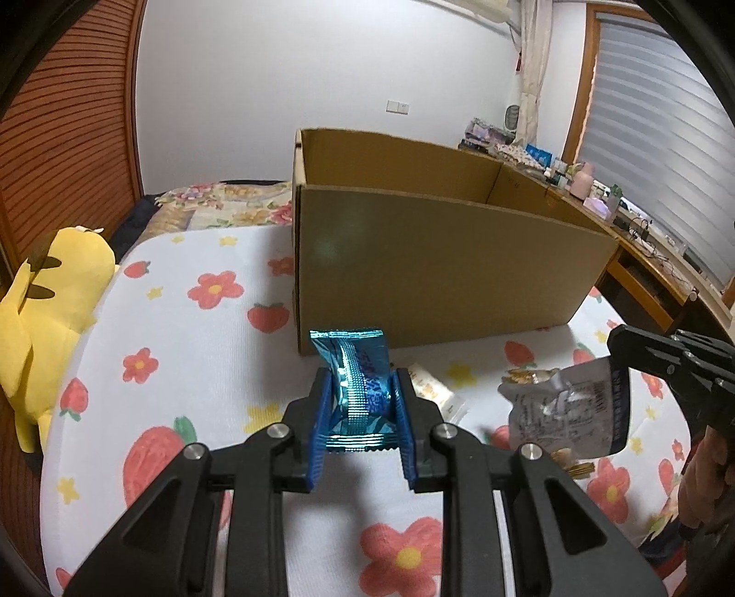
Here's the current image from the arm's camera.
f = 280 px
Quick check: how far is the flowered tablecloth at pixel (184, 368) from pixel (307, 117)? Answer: 196.7 centimetres
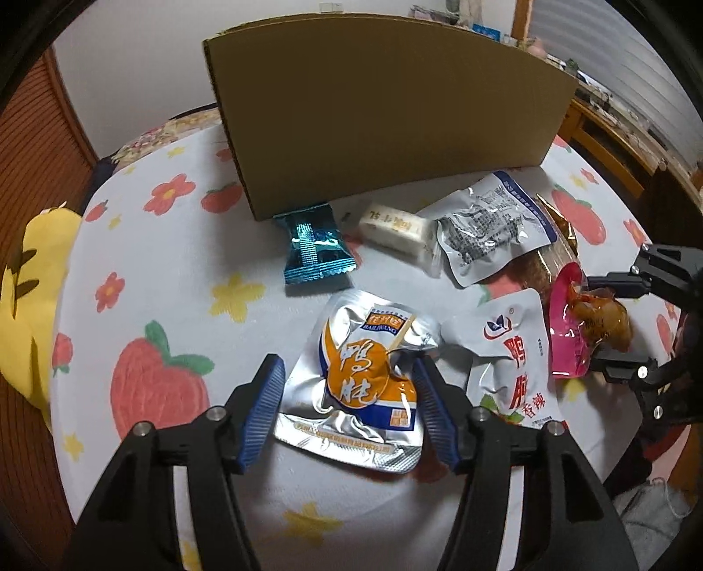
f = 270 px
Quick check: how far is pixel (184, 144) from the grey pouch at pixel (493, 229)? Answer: 32.7 centimetres
